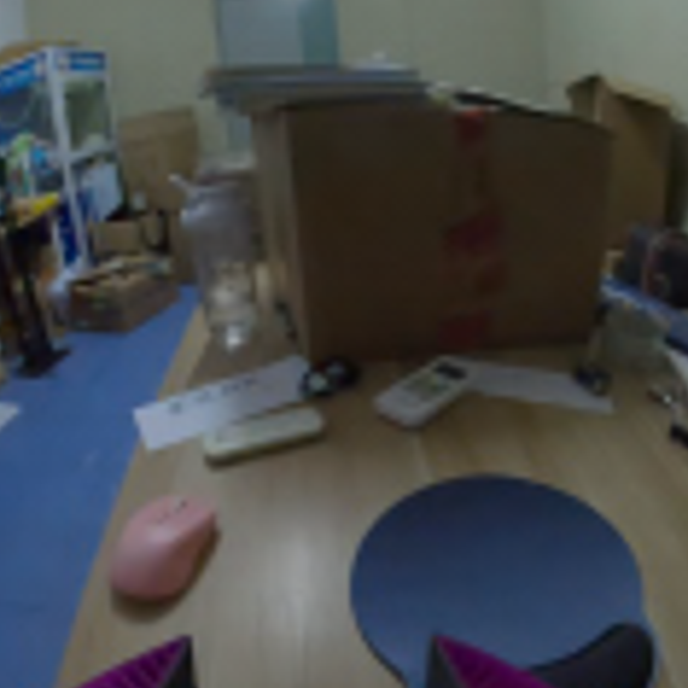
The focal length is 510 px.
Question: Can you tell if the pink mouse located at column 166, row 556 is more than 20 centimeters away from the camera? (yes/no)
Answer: yes

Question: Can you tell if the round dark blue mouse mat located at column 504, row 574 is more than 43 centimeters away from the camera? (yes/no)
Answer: no

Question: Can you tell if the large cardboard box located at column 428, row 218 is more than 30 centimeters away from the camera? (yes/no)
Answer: yes

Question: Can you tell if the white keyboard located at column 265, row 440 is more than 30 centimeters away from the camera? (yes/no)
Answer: yes

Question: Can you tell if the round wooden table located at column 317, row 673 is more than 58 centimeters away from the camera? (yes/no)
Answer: no

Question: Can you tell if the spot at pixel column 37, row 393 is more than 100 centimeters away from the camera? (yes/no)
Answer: yes

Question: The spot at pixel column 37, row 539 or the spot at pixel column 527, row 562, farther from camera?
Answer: the spot at pixel column 37, row 539

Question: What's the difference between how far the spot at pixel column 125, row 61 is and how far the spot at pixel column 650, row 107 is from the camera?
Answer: 148.7 centimeters

